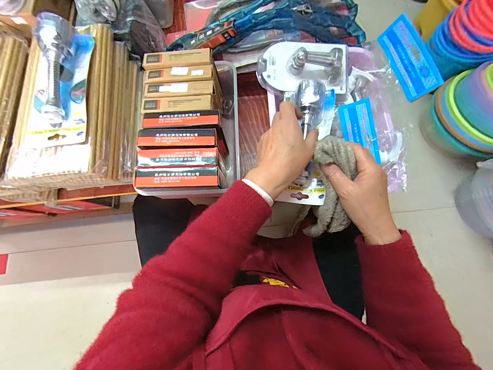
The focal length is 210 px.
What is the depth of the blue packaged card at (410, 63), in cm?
36.0
